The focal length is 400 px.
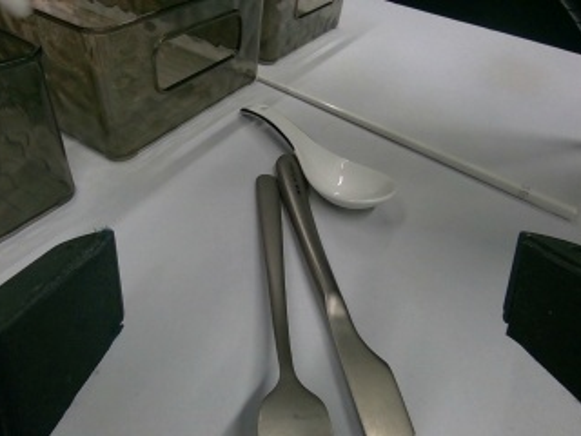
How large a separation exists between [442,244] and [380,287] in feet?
0.17

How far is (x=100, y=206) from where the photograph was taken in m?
0.20

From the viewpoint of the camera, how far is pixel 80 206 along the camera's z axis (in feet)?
0.67

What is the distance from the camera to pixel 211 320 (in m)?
0.17

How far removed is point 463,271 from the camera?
8.30 inches

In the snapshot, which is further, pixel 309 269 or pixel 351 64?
pixel 351 64

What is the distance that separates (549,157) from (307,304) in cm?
23.9

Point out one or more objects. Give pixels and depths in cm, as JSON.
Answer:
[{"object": "steel knife", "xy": [333, 300], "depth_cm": 18.2}, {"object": "white ceramic spoon", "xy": [347, 182], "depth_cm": 24.4}, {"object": "steel fork", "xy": [275, 291], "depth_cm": 18.0}]

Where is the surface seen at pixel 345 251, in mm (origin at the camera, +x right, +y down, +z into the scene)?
(29, 18, 208)

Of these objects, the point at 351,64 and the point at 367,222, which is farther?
the point at 351,64

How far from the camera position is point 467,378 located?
0.554ft

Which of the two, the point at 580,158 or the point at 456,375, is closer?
the point at 456,375

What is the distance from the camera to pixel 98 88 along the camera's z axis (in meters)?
0.20

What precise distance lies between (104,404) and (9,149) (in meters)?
0.11

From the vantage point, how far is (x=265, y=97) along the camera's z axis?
308 mm

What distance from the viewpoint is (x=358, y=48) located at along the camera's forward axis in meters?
0.40

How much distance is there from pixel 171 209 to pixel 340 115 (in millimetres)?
158

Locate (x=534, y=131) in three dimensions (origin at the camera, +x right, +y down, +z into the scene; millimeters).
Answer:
(201, -71, 329)
